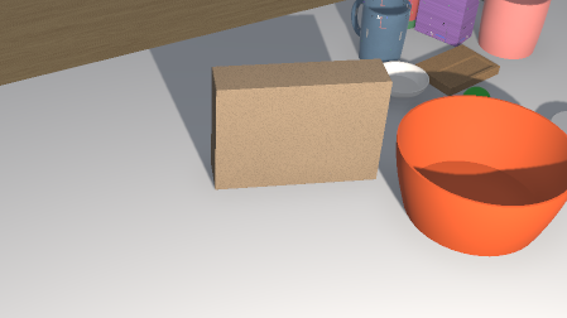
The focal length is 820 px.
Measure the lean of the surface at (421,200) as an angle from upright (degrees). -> 11 degrees
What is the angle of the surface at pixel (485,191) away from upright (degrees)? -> 90 degrees
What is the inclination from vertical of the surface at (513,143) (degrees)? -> 14 degrees
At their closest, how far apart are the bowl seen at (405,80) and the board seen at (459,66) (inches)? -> 0.3 inches
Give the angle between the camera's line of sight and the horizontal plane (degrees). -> 39 degrees
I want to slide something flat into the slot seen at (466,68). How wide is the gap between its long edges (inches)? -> 1.5 inches
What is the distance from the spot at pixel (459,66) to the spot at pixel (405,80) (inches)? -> 3.6 inches
